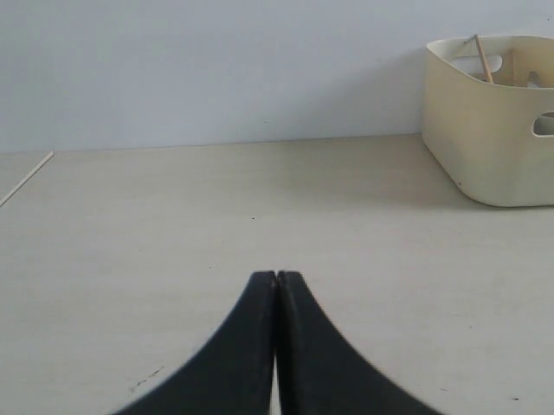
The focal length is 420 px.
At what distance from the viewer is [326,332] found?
0.085 meters

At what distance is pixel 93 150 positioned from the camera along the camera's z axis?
735 mm

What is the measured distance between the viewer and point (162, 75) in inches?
26.21

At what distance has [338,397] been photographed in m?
0.062

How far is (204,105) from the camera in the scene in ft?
2.261

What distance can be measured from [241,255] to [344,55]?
35.9 cm

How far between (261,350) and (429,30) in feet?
2.118

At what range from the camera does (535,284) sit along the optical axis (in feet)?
1.282

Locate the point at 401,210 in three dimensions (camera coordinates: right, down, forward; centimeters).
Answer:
(15.1, 2.7, 51.0)

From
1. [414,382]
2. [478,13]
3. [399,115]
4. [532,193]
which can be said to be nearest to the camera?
[414,382]

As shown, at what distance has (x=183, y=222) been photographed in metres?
0.520

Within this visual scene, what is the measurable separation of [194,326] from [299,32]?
0.445 metres

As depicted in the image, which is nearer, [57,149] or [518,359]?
[518,359]

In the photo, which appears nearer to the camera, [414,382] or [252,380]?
[252,380]

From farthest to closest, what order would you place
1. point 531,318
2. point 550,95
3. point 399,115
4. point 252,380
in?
point 399,115
point 550,95
point 531,318
point 252,380

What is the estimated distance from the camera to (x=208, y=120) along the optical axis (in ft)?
2.307

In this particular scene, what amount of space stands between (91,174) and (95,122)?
0.340ft

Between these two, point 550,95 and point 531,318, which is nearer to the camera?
point 531,318

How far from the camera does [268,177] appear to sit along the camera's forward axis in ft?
1.986

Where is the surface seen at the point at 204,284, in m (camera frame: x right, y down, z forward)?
(-0.069, 0.095, 0.421)

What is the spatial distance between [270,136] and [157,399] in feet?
2.180

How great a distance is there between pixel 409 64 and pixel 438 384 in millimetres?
480

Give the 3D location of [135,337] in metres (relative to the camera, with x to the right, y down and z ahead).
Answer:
(-0.120, 0.129, 0.370)
